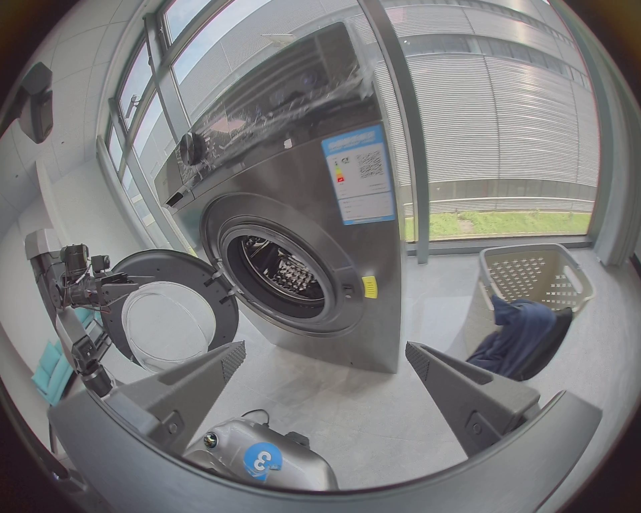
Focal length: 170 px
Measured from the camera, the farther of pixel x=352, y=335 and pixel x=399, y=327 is pixel x=352, y=335.
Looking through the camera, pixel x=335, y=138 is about 16.6 cm away.
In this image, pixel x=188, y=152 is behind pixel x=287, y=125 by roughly 6.1 cm.
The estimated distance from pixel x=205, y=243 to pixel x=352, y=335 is 46.7 cm.
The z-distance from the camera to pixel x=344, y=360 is 56.1 cm.
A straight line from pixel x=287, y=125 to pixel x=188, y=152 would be 20.3 cm long.
